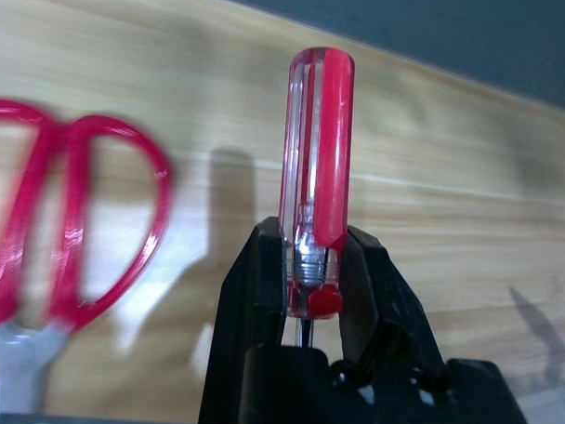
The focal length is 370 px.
Say the depth of pixel 332,210. Answer in centimeters.
11.1 centimetres
Say the depth of pixel 234,114. Answer in centimeters.
19.0 centimetres
Say the depth of pixel 27,46. Answer in centimeters.
16.2 centimetres
Say the depth of pixel 447,101. Answer in centimeters.
25.5 centimetres
Say the depth of pixel 17,333. Answer in centimeters.
12.8 centimetres
